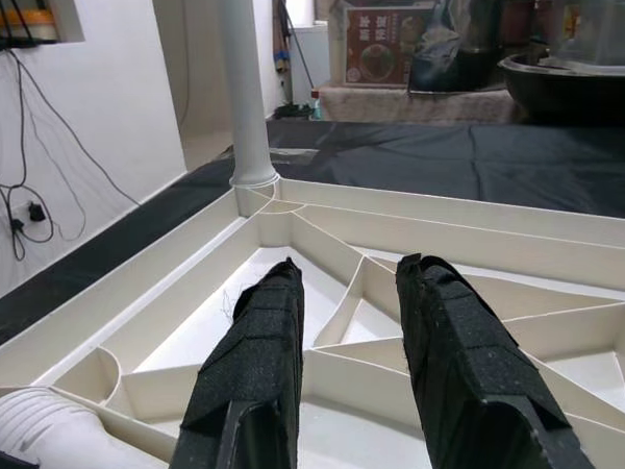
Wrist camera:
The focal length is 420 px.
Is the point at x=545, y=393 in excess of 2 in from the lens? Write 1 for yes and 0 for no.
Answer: 1
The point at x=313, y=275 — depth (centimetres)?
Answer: approximately 35.0 cm
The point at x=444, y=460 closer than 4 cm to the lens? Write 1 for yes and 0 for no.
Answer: 0
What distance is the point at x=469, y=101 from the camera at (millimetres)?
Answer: approximately 1026 mm
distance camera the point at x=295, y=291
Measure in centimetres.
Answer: approximately 8.9 cm
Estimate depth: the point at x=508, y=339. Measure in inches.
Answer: approximately 2.7 in
